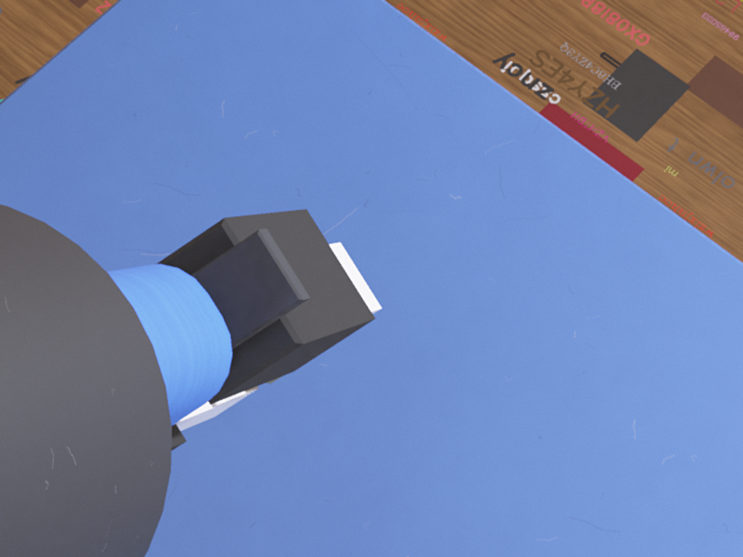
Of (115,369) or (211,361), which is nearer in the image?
(115,369)

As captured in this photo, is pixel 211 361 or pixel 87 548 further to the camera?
pixel 211 361

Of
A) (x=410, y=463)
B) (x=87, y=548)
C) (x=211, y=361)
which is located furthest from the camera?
(x=410, y=463)

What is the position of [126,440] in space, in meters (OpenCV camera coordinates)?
(-0.035, 0.023, 0.284)

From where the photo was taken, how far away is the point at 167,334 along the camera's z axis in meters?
0.333

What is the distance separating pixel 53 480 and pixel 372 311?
0.224 meters

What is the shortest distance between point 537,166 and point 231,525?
0.529 ft

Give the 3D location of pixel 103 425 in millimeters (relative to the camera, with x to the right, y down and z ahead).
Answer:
(-37, 20, 277)

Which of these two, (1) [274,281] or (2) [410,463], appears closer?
(1) [274,281]

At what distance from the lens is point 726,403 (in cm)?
63.1

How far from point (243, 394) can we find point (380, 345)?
0.520ft

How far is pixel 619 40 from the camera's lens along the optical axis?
180.3 centimetres

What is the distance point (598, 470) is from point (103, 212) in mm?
182

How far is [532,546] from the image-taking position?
0.608 metres

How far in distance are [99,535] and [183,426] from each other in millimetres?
185

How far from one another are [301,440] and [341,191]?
90 mm

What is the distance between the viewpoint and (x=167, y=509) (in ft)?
2.005

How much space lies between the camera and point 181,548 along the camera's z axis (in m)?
0.605

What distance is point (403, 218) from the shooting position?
2.163 ft

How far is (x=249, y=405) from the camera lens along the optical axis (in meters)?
0.627

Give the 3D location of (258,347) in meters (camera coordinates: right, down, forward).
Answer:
(-0.021, 0.013, 0.373)

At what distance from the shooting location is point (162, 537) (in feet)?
1.991

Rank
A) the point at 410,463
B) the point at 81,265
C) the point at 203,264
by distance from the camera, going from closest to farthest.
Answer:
the point at 81,265, the point at 203,264, the point at 410,463
